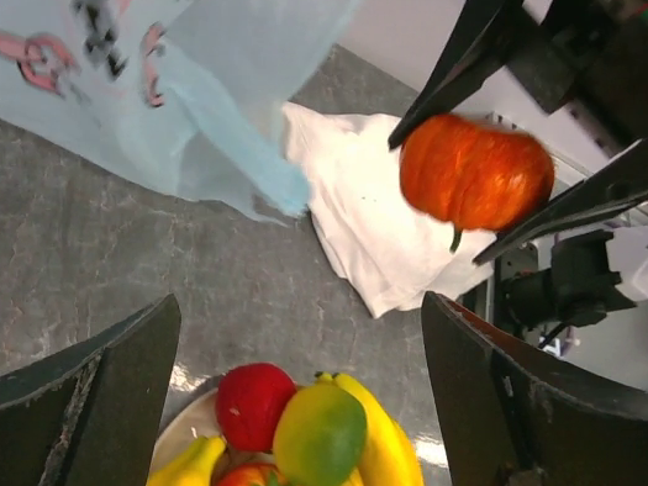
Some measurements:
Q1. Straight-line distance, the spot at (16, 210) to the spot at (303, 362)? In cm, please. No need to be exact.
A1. 28 cm

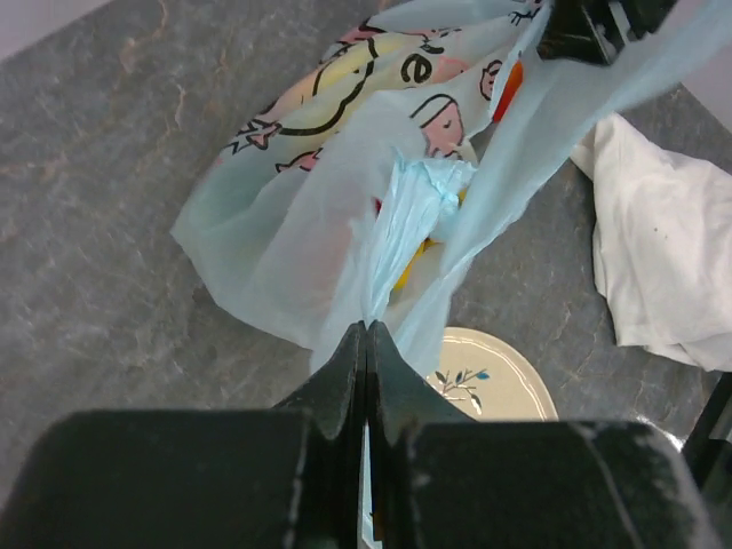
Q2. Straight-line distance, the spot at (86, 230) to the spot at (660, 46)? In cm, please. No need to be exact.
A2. 46 cm

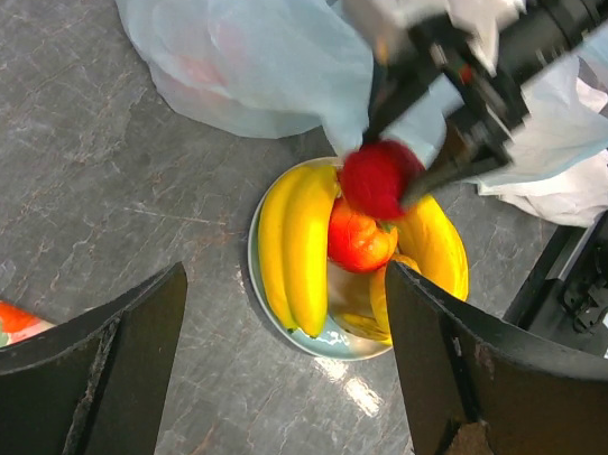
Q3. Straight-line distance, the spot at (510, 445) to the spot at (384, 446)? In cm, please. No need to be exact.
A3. 42 cm

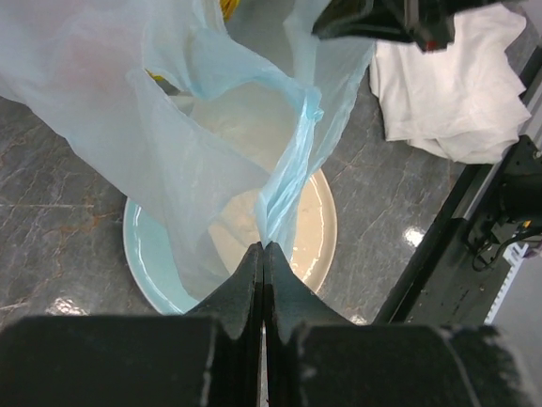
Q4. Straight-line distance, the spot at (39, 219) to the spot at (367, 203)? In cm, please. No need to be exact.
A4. 32 cm

